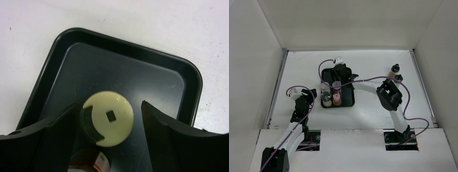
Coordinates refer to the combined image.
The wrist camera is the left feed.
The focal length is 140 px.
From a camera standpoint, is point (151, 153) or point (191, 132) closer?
point (191, 132)

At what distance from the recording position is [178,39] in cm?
24.6

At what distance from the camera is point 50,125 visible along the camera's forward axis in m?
0.086

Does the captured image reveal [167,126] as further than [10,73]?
No

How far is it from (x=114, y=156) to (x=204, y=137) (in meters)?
0.196

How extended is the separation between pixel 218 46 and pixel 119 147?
0.790ft

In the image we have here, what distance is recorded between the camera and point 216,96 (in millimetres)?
228

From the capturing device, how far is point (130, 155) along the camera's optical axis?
215 millimetres

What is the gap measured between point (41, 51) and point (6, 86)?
84 millimetres

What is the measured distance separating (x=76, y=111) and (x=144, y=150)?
0.136 metres

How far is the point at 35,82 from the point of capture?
217mm

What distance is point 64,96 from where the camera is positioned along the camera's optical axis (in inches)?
9.13

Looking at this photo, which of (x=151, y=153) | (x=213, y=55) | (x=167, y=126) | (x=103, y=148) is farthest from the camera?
(x=213, y=55)

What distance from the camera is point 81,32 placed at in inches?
8.95

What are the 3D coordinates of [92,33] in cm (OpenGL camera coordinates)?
(-3.6, 8.6, -22.4)

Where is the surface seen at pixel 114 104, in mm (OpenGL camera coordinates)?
(0, -14, -121)

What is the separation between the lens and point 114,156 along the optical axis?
0.215 meters
